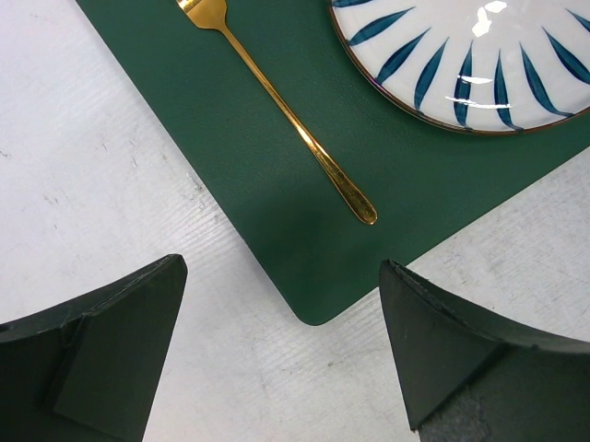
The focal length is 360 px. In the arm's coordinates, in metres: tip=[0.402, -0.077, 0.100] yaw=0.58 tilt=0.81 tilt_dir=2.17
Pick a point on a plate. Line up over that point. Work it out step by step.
Plate: pixel (480, 66)
Going straight down, the gripper lands at: (290, 242)
Error right in the picture ≈ 0.114 m
Error up in the picture ≈ 0.106 m
Picture right, in the arm's axes = (cos(yaw), sin(yaw)) = (cos(0.58), sin(0.58)) = (0.836, 0.548)
Picture up, in the arm's axes = (-sin(yaw), cos(yaw)) = (-0.548, 0.836)
Move = error right × picture right + error up × picture up = 0.114 × (0.836, 0.548) + 0.106 × (-0.548, 0.836) = (0.037, 0.151) m
Target = tip + move = (0.402, -0.077) + (0.037, 0.151) = (0.439, 0.074) m
Distance to move = √(0.037² + 0.151²) = 0.155 m
Lined up already (within 0.02 m)? 0.155 ≥ 0.02, so no
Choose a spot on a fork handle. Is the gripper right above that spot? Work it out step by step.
Fork handle: pixel (357, 202)
Going straight down, the gripper lands at: (290, 242)
Error right in the picture ≈ 0.043 m
Error up in the picture ≈ 0.026 m
Picture right, in the arm's axes = (cos(yaw), sin(yaw)) = (cos(0.58), sin(0.58)) = (0.836, 0.548)
Picture up, in the arm's axes = (-sin(yaw), cos(yaw)) = (-0.548, 0.836)
Move = error right × picture right + error up × picture up = 0.043 × (0.836, 0.548) + 0.026 × (-0.548, 0.836) = (0.022, 0.045) m
Target = tip + move = (0.402, -0.077) + (0.022, 0.045) = (0.424, -0.032) m
Distance to move = √(0.022² + 0.045²) = 0.050 m
Lined up (within 0.02 m)? 0.050 ≥ 0.02, so no
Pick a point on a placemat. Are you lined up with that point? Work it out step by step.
Placemat: pixel (430, 179)
Going straight down, the gripper lands at: (290, 242)
Error right in the picture ≈ 0.088 m
Error up in the picture ≈ 0.040 m
Picture right, in the arm's axes = (cos(yaw), sin(yaw)) = (cos(0.58), sin(0.58)) = (0.836, 0.548)
Picture up, in the arm's axes = (-sin(yaw), cos(yaw)) = (-0.548, 0.836)
Move = error right × picture right + error up × picture up = 0.088 × (0.836, 0.548) + 0.040 × (-0.548, 0.836) = (0.052, 0.082) m
Target = tip + move = (0.402, -0.077) + (0.052, 0.082) = (0.454, 0.005) m
Distance to move = √(0.052² + 0.082²) = 0.097 m
Lined up (within 0.02 m)? 0.097 ≥ 0.02, so no
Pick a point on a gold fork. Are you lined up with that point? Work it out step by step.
Gold fork: pixel (207, 14)
Going straight down, the gripper lands at: (290, 242)
Error right in the picture ≈ -0.049 m
Error up in the picture ≈ 0.140 m
Picture right, in the arm's axes = (cos(yaw), sin(yaw)) = (cos(0.58), sin(0.58)) = (0.836, 0.548)
Picture up, in the arm's axes = (-sin(yaw), cos(yaw)) = (-0.548, 0.836)
Move = error right × picture right + error up × picture up = -0.049 × (0.836, 0.548) + 0.140 × (-0.548, 0.836) = (-0.118, 0.090) m
Target = tip + move = (0.402, -0.077) + (-0.118, 0.090) = (0.284, 0.013) m
Distance to move = √((-0.118)² + 0.090²) = 0.148 m
Lined up (within 0.02 m)? 0.148 ≥ 0.02, so no
